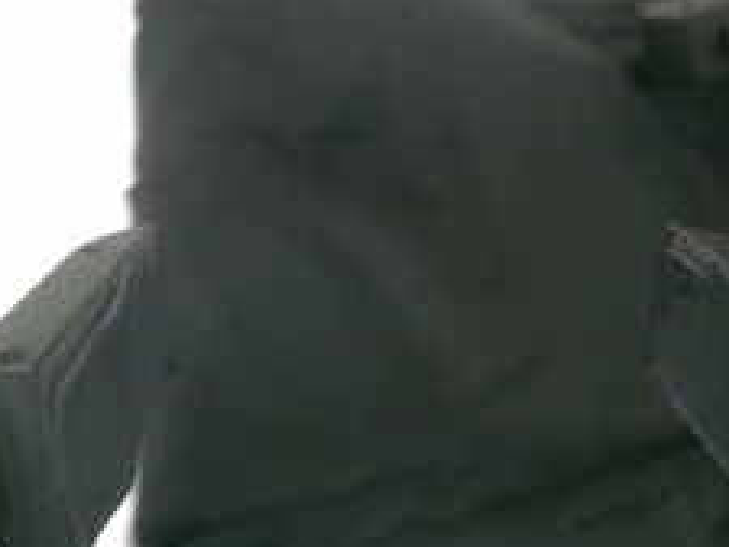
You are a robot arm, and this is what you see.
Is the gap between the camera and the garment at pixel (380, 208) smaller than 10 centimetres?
no
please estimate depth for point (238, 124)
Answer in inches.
about 7.7 inches
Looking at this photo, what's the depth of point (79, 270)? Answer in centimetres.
about 8.2 centimetres
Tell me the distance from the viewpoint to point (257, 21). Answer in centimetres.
about 21.2 centimetres
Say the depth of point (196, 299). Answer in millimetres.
about 172 millimetres
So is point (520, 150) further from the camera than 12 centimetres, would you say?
yes
